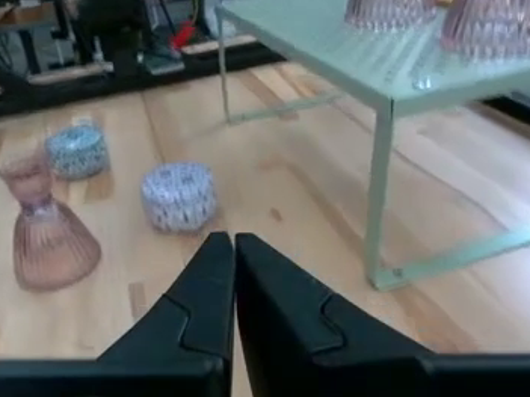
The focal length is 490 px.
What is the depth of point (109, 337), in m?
0.32
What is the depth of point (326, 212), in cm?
40.3
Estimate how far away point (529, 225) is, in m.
0.35
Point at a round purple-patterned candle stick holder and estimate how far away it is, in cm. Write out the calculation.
Position in the image: (178, 198)
Edges: (142, 196), (215, 196)
Size in the image = 215 - 142 = 73 px
Physical size ≈ 5.8 cm
Depth = focal length × physical size / size in the image = 490 × 5.8 / 73 = 38.9 cm
